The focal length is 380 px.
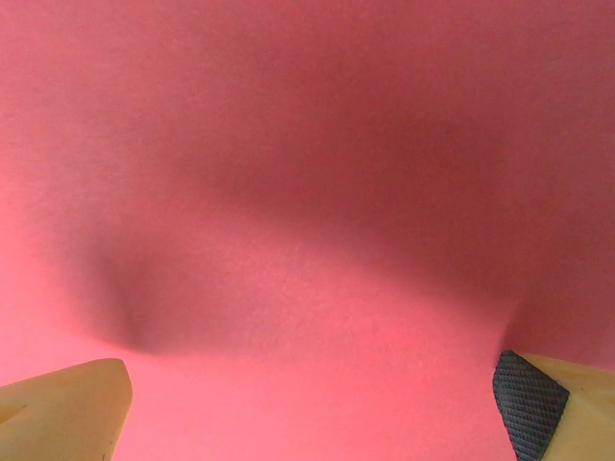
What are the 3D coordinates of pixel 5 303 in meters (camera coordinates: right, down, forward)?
(-0.079, 0.019, 0.096)

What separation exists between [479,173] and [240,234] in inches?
2.05

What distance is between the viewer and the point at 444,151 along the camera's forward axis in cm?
7.3

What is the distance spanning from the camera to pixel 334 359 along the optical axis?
0.330 feet

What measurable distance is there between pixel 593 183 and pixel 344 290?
0.185ft

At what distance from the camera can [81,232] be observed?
3.37 inches

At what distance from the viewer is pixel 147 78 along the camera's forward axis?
69mm

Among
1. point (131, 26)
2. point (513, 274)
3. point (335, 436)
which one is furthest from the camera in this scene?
point (335, 436)

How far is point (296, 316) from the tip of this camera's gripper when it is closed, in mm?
15

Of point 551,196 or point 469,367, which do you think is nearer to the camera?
point 551,196

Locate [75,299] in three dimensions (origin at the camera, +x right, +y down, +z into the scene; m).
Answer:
(-0.060, 0.018, 0.095)

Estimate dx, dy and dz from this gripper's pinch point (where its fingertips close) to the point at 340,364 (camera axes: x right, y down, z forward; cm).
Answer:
(0.7, 0.1, 0.8)

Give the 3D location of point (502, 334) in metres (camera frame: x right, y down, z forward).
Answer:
(0.048, 0.026, 0.094)

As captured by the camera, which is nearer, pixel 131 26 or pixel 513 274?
pixel 131 26

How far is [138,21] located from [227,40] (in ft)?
0.052

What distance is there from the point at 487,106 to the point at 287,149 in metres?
0.038

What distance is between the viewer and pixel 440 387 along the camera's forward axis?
104 millimetres

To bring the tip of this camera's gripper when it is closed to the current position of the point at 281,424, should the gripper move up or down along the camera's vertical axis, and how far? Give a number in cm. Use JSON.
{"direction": "down", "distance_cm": 2.4}

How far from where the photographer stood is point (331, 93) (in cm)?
6.9

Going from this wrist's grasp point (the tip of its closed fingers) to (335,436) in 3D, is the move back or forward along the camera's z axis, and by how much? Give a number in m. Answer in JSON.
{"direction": "forward", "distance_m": 0.023}

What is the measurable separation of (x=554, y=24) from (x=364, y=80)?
0.033 m

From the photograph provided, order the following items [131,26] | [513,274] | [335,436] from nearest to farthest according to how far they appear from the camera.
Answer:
[131,26], [513,274], [335,436]

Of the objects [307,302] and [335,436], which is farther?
[335,436]

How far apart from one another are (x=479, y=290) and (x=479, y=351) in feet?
0.065

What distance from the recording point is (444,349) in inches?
3.82

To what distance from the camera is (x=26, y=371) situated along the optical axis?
0.352ft

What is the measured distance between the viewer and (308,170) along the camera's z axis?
0.076 m
